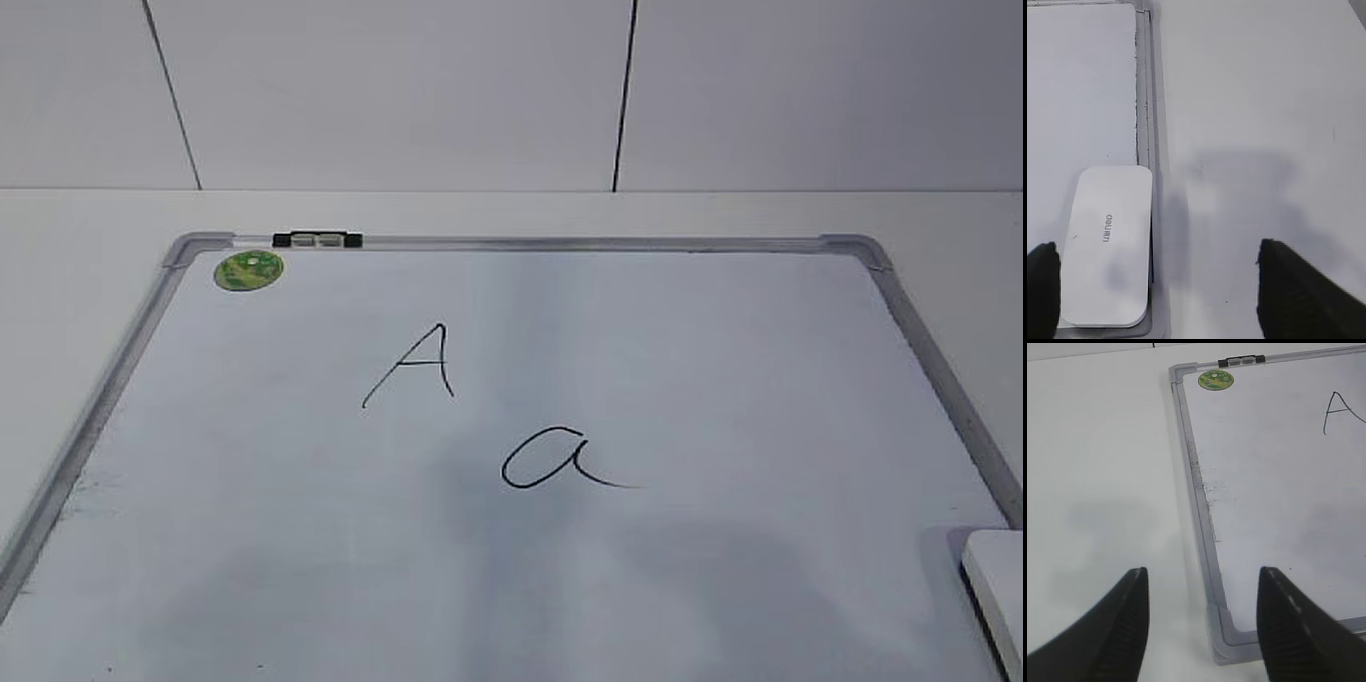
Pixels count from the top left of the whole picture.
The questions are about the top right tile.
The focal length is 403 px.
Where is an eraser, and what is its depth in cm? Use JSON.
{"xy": [1107, 258], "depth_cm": 27.9}
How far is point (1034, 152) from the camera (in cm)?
38.5
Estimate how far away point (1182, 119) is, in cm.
41.2
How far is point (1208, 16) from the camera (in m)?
0.513
